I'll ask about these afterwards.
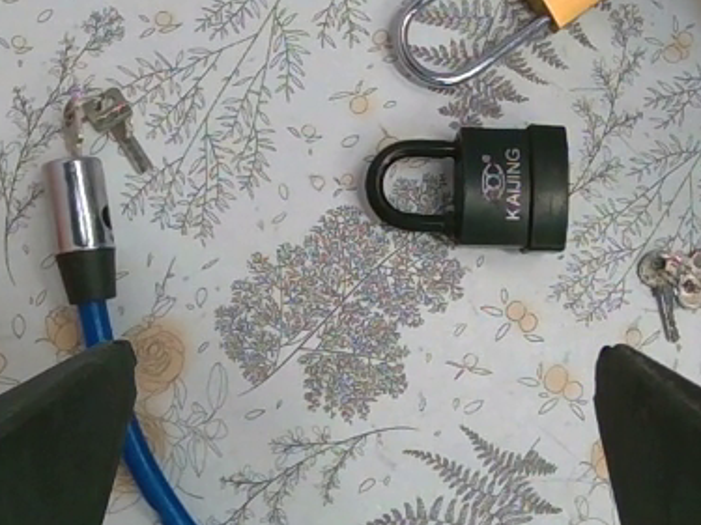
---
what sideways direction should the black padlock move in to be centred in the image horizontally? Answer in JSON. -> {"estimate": "left"}
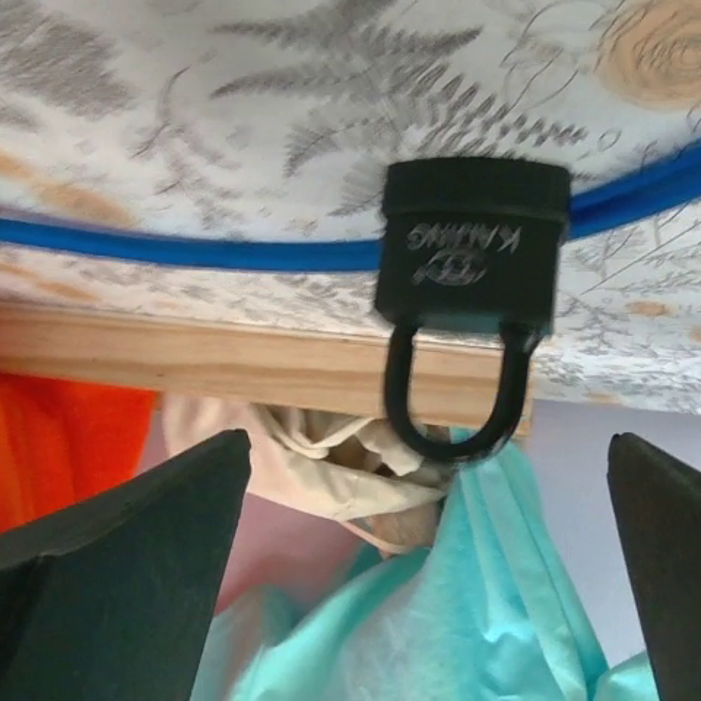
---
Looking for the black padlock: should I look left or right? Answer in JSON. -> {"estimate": "right"}
